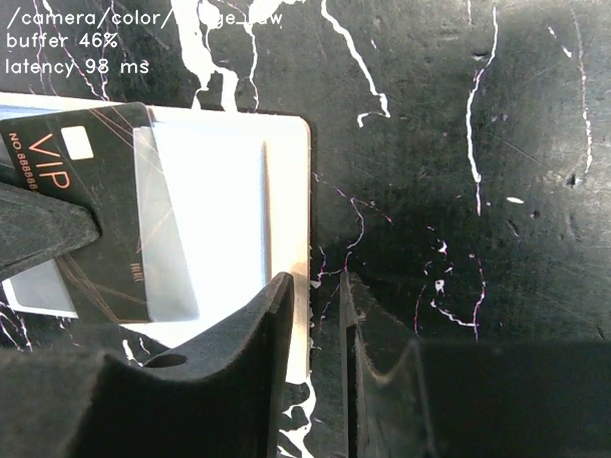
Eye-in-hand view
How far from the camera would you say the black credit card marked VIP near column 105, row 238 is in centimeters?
About 16.9 cm.
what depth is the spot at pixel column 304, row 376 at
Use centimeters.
I'd estimate 17.6 cm.
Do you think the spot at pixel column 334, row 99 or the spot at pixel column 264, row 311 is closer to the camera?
The spot at pixel column 264, row 311, by the look of it.
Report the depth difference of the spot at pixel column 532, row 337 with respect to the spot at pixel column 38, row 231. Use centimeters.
Around -2.5 cm, I think.
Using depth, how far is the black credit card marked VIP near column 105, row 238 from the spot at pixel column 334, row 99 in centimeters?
Around 10.2 cm, point to point.
